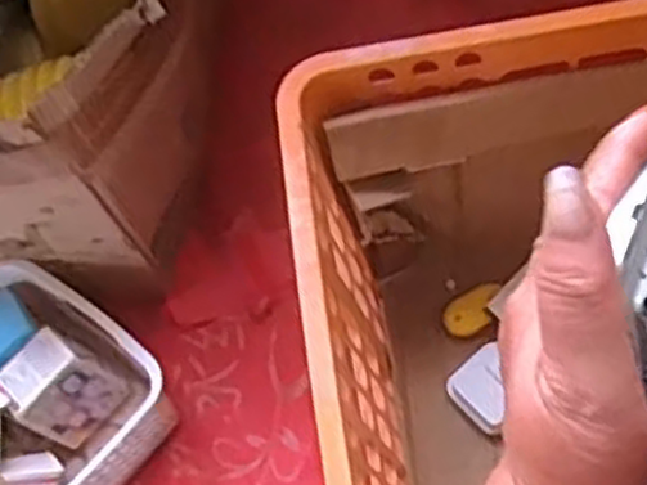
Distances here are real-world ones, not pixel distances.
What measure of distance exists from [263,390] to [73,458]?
160 millimetres

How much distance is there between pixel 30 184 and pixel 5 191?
0.088ft

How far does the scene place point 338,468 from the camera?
529 millimetres

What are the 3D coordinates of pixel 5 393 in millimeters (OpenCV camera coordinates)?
(-237, 120, 808)

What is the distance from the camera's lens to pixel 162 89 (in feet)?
2.615

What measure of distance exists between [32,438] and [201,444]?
0.430 ft

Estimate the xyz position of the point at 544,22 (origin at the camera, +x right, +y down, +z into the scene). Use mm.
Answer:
(149, -147, 635)

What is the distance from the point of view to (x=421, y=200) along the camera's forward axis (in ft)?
2.622

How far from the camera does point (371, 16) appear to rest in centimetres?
96.4

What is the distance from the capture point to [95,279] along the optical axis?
89.8cm

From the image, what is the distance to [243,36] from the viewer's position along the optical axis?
931 millimetres

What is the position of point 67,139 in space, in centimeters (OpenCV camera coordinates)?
(-16.6, -6.7, 71.7)

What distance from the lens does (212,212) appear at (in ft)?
3.033

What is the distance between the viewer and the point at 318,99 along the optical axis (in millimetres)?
646

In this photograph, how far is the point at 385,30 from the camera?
0.961 meters
